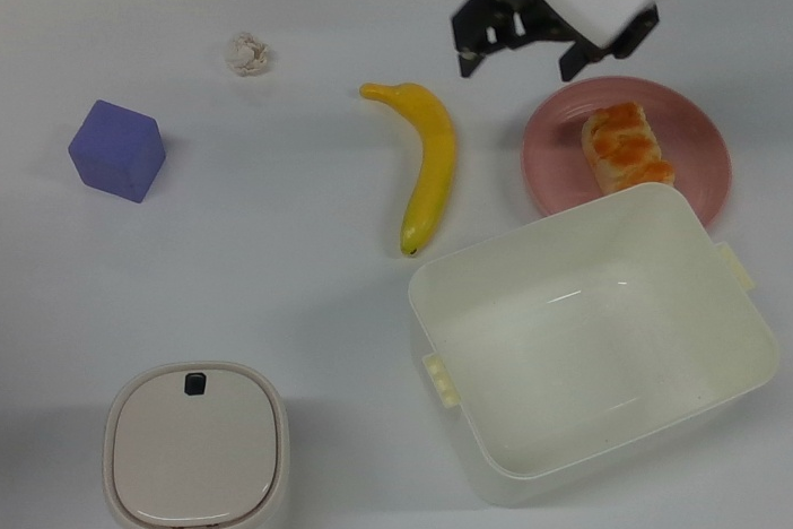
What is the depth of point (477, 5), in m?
0.737
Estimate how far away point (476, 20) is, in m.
0.735
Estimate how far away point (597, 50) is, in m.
0.781
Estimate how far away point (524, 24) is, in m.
0.745
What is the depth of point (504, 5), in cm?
72.0
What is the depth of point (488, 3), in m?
0.721
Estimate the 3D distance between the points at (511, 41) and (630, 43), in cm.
10.4
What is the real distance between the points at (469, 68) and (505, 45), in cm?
4.8
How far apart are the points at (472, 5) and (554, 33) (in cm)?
6.4
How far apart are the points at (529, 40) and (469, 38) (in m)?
0.045
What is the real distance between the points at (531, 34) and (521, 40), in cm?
0.9
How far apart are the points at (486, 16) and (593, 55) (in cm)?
12.1
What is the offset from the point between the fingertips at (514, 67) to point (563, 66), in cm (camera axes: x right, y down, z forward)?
4.2, -0.4, 1.1
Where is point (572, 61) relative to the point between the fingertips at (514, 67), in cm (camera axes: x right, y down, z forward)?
4.7, -0.4, -0.5
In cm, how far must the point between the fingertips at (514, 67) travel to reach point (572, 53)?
4.8
